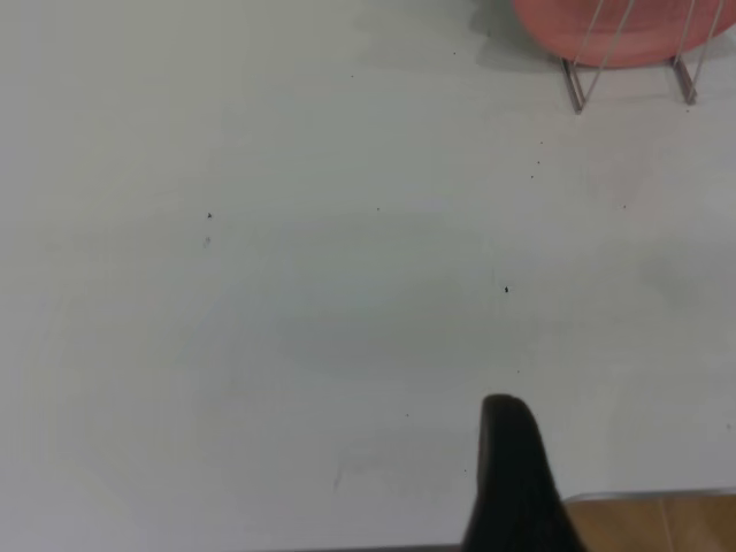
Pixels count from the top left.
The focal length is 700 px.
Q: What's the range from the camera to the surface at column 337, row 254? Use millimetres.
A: Around 483 mm
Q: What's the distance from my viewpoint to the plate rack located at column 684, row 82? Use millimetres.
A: Around 538 mm
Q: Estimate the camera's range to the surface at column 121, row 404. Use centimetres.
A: Around 44.0 cm
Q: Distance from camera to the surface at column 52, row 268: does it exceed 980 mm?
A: No
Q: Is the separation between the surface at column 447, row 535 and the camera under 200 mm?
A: No
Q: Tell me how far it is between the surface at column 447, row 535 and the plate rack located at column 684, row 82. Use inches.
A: Around 14.9 in
